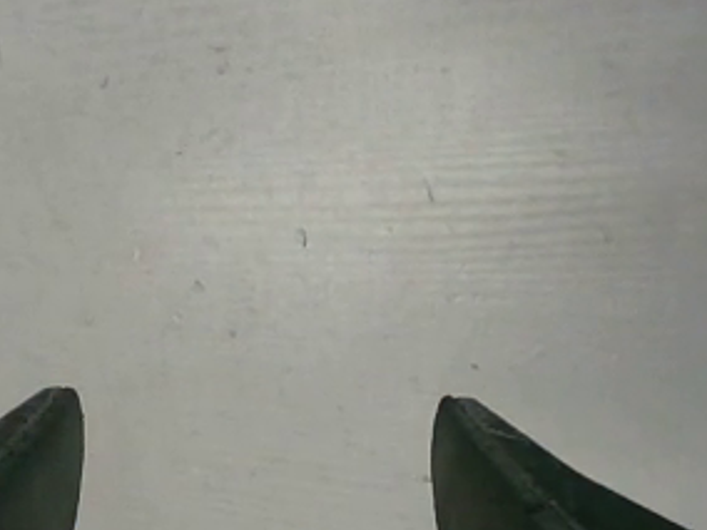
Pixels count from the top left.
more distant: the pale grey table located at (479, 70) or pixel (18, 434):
pale grey table located at (479, 70)
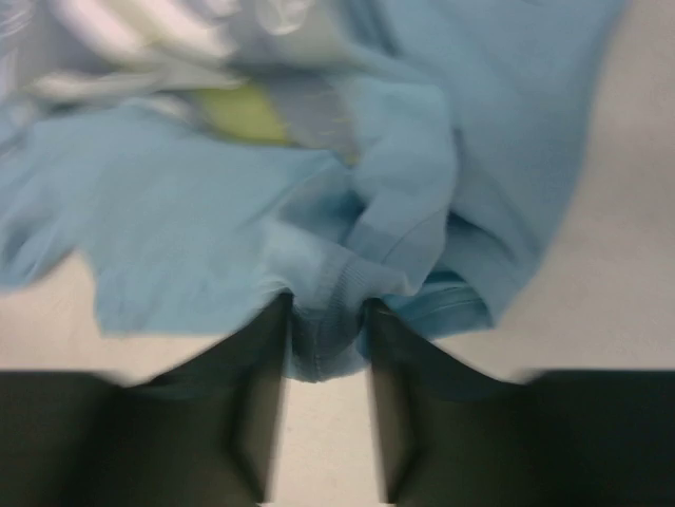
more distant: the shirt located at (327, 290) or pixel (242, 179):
pixel (242, 179)
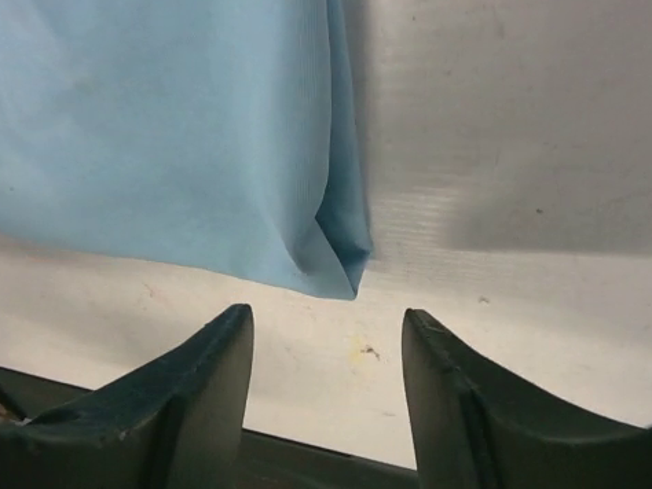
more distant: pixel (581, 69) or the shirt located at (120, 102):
shirt located at (120, 102)
